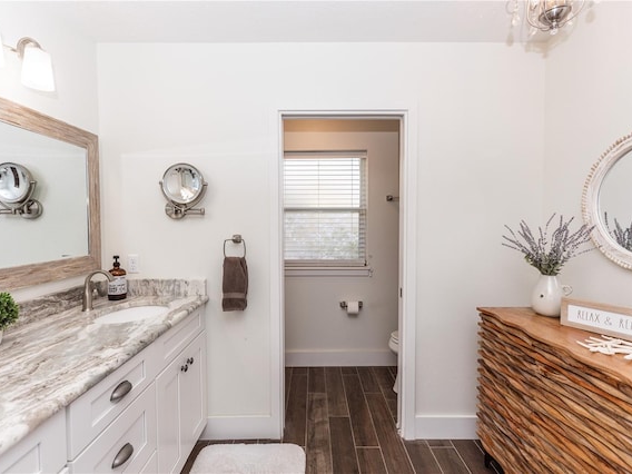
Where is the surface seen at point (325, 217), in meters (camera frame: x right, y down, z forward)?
(0.09, -0.19, 2.96)

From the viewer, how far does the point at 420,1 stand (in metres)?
1.53

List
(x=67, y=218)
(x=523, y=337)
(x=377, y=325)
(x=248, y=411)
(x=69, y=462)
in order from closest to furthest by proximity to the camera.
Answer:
(x=69, y=462) < (x=523, y=337) < (x=67, y=218) < (x=248, y=411) < (x=377, y=325)

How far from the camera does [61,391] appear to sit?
0.82 m

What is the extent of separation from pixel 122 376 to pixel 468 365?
192 centimetres

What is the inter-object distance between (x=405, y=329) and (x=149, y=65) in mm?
2320

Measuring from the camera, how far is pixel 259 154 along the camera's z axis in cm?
187

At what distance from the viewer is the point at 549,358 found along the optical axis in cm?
122

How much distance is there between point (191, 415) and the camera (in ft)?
5.48

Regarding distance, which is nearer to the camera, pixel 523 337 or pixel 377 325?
pixel 523 337

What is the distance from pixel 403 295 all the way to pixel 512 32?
5.60ft

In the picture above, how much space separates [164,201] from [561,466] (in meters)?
2.34

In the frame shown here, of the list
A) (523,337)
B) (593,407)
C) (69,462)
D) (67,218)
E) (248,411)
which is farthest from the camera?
(248,411)

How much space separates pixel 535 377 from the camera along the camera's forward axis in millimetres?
1297

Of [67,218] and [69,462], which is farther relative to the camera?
[67,218]

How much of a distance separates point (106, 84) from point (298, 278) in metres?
2.08

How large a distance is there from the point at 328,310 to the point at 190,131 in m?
1.96

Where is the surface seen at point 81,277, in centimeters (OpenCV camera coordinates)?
(-135, 23, 170)

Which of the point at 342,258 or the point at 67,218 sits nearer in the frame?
the point at 67,218

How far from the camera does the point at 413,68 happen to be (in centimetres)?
185

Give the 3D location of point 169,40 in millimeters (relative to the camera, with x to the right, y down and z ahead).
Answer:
(-898, -1205, 1818)

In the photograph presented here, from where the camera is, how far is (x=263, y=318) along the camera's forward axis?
6.27ft

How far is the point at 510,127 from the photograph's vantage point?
186 cm
